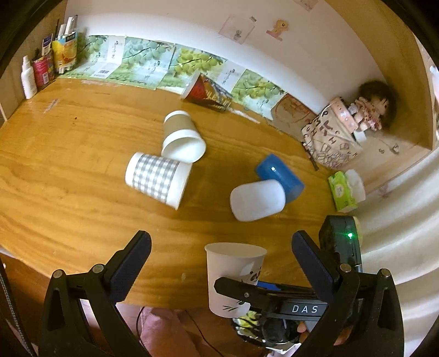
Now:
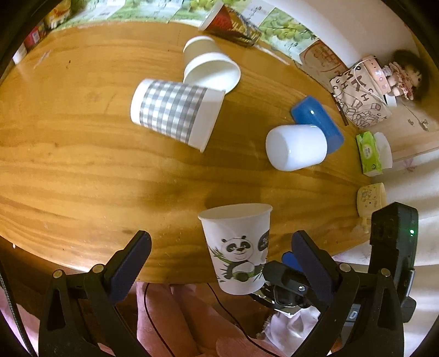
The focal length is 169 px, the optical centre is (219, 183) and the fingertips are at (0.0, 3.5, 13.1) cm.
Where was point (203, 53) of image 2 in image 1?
[177, 130]
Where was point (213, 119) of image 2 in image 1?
[183, 185]
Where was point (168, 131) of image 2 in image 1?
[152, 194]
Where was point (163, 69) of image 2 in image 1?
[150, 138]
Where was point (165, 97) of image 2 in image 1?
[150, 169]
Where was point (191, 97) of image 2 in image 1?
[168, 169]
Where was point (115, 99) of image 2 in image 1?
[113, 162]
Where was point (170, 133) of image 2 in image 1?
[153, 195]
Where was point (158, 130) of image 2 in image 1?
[145, 193]
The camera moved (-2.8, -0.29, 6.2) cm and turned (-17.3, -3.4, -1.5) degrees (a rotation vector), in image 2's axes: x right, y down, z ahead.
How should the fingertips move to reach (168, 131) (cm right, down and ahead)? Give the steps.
Match in image 1: (152, 194)
Lens distortion: too large to triangulate
Depth ≈ 15.2 cm
Right of the camera ≈ -4.9 cm
Down from the camera ≈ -5.0 cm
From the fingertips = (right, down, depth) - fingertips = (-4.9, -5.0, 15.2) - (0.0, 3.5, 13.1) = (-4.9, -8.5, 2.1) cm
Is that point where the fingertips would close? no
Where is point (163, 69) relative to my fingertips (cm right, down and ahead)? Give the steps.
Match in image 1: (150, 138)
Lens distortion: too large to triangulate
Depth ≈ 19.7 cm
Right of the camera ≈ -8.3 cm
Down from the camera ≈ -16.9 cm
From the fingertips = (right, down, depth) - fingertips = (-8.3, -16.9, 19.7) - (0.0, 3.5, 13.1) = (-8.3, -20.4, 6.6) cm
Is that point where the fingertips would close? no
